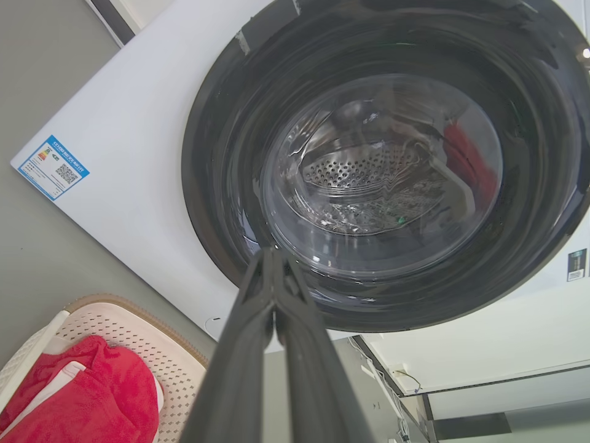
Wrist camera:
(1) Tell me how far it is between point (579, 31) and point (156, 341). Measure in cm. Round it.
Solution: 58 centimetres
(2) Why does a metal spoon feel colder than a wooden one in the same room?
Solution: Metal conducts heat away from your hand faster than wood does, so it feels colder even at the same temperature.
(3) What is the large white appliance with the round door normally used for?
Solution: It is normally used for washing clothes and other laundry.
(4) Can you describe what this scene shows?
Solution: A white front-loading washing machine with a dark round door fills much of the view, tilted at an angle. A pale basket with small holes sits at the lower left with fabric inside, and the gripper reaches in from the bottom. Some loose cables can be seen near the bottom right.
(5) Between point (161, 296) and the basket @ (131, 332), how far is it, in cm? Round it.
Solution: 18 centimetres
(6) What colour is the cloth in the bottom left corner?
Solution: The cloth is red with a white stripe.
